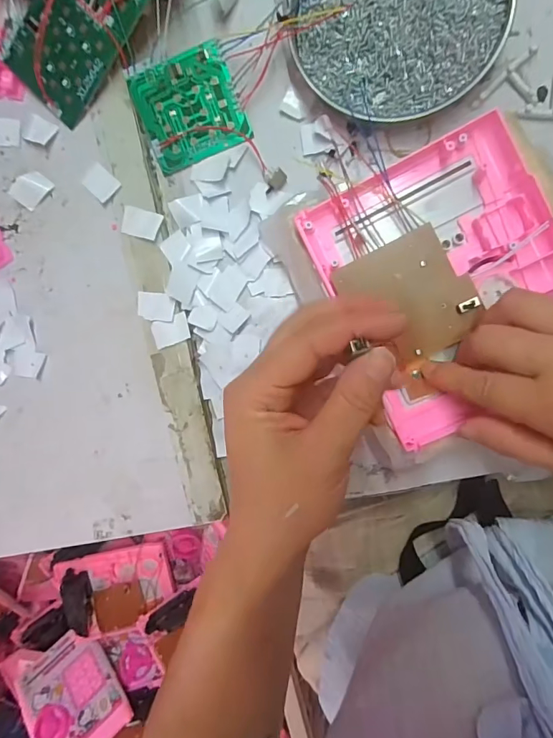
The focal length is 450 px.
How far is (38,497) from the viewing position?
0.362 metres

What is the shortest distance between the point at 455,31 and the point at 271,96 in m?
0.123

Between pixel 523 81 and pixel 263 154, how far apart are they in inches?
6.94

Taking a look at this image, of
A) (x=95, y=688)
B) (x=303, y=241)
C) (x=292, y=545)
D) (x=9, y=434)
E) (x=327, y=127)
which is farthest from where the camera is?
(x=95, y=688)

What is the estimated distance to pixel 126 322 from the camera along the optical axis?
33.7 centimetres

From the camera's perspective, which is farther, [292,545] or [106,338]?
[106,338]

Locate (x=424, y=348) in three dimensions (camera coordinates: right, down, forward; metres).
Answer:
(0.092, -0.013, 0.276)

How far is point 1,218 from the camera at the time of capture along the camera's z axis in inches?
13.87

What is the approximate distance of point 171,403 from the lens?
33.5 centimetres

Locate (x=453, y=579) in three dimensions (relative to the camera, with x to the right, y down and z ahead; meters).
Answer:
(0.123, 0.147, 0.311)

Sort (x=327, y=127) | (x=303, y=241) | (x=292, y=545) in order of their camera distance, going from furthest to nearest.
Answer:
1. (x=327, y=127)
2. (x=303, y=241)
3. (x=292, y=545)

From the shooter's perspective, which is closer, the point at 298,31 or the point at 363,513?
the point at 298,31

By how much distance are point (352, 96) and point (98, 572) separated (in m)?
0.698

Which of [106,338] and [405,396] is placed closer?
[405,396]

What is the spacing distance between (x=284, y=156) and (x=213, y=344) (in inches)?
5.71

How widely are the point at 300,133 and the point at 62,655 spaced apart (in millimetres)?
785

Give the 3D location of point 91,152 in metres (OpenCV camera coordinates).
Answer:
(-0.139, -0.163, 0.334)

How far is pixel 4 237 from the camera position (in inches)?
13.84

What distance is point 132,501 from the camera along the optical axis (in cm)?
34.7

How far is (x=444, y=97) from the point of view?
28.7 cm

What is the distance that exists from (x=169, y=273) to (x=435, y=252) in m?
0.185

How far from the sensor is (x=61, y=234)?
0.346m

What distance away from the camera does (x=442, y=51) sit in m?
0.284
